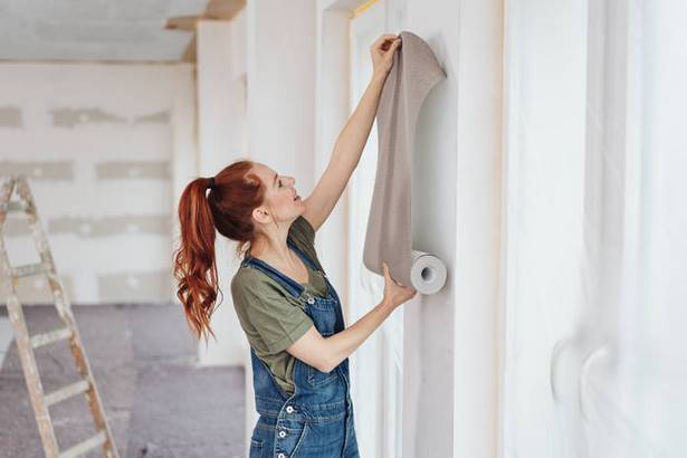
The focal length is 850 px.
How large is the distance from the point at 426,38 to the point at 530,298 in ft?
2.03

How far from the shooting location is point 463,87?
65.1 inches

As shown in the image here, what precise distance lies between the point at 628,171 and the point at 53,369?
5728 mm

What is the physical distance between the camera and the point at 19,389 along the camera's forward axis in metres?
5.79

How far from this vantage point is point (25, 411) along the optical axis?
17.2 feet

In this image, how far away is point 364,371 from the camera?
2.99 metres

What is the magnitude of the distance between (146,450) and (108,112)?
5418mm

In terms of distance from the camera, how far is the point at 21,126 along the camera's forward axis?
9.01 metres

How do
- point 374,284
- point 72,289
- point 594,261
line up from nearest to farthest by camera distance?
1. point 594,261
2. point 374,284
3. point 72,289

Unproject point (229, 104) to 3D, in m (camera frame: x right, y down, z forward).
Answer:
(-0.91, -1.00, 6.78)

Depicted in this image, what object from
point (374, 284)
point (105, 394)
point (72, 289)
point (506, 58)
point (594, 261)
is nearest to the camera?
point (594, 261)

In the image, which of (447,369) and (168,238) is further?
(168,238)

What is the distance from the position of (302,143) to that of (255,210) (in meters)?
1.49

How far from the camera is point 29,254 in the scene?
903 centimetres

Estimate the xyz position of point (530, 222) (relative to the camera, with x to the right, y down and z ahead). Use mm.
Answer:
(346, -11, 1572)

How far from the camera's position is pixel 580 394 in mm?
1425

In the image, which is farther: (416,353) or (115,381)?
(115,381)

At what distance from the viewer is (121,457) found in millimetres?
4391

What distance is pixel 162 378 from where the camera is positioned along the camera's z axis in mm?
6121

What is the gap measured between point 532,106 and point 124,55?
24.7 ft

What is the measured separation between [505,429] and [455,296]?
283 millimetres

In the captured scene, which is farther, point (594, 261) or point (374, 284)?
point (374, 284)

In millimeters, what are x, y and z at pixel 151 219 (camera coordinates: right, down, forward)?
(-2098, -104, 9250)
